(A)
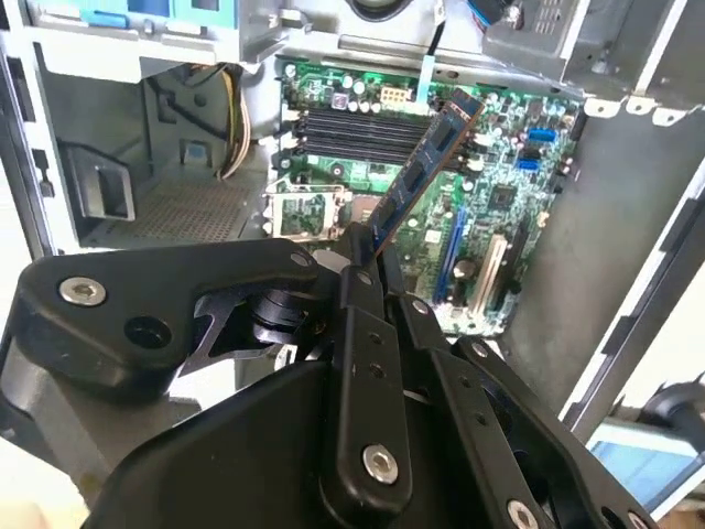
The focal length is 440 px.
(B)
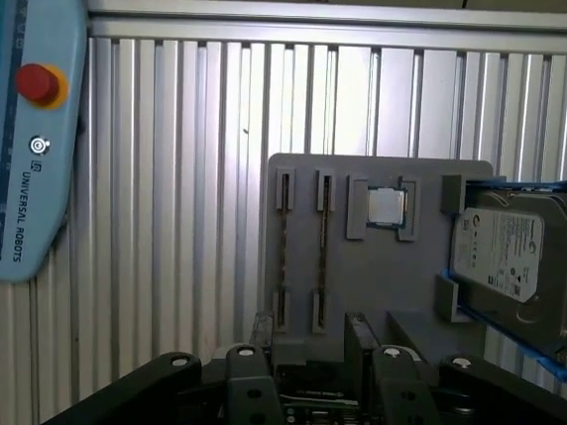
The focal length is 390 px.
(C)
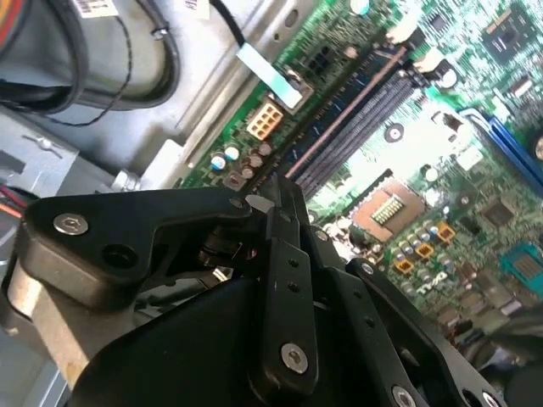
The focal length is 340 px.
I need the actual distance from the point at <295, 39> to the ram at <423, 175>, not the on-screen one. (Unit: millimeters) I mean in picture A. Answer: 240 mm
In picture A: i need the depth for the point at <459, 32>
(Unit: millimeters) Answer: 330 mm
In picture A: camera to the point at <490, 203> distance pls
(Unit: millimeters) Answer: 386 mm
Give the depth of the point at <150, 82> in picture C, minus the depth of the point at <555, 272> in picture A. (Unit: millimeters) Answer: -193 mm
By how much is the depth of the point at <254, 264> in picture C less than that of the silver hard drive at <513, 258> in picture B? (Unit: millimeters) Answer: 167 mm
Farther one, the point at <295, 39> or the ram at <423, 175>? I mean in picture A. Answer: The point at <295, 39>
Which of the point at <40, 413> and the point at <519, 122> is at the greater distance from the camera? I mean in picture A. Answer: The point at <519, 122>
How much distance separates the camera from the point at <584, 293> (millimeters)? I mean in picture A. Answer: 338 mm
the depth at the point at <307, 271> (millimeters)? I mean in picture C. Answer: 91 mm
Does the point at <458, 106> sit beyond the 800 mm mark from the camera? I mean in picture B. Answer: No
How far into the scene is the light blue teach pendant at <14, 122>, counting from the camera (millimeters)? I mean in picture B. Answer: 330 mm
